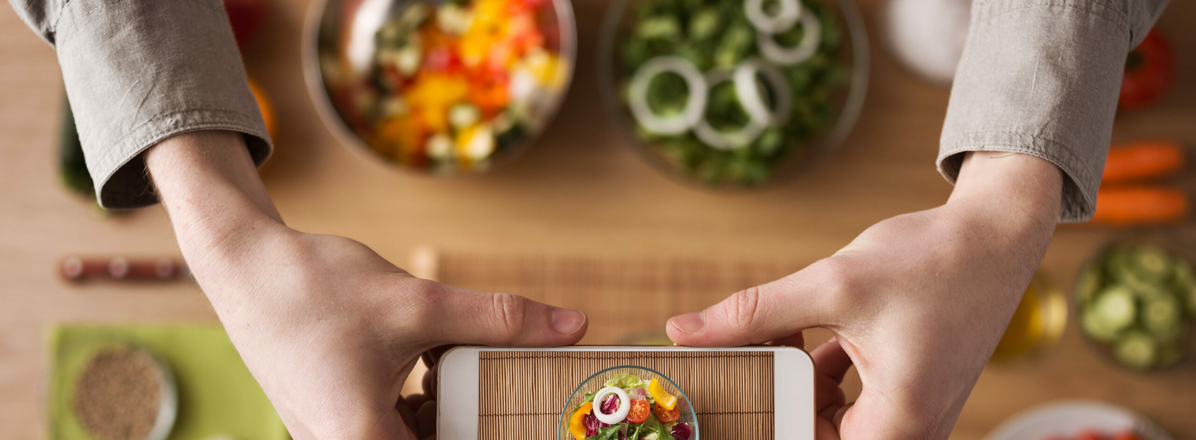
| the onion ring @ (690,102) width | 6 cm |
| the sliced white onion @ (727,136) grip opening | 6 cm |
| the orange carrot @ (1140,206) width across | 3 cm |
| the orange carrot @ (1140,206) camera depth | 58 cm |
